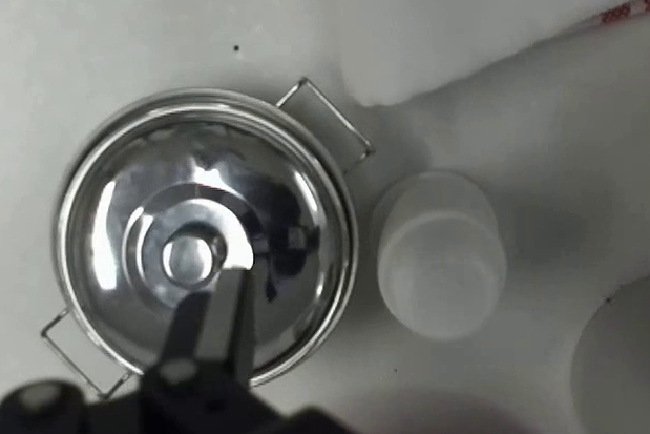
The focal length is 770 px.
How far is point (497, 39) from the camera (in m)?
0.230
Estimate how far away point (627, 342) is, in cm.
24.9
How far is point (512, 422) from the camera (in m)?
0.290
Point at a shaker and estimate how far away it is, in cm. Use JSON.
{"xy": [442, 268], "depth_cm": 21.1}
